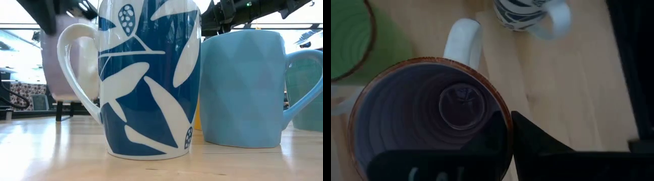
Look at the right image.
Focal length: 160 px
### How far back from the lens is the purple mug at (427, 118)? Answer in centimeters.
Estimated at 14.0 centimetres.

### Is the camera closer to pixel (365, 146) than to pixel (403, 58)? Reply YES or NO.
YES

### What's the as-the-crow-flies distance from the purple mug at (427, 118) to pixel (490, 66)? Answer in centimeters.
About 12.4 centimetres apart.

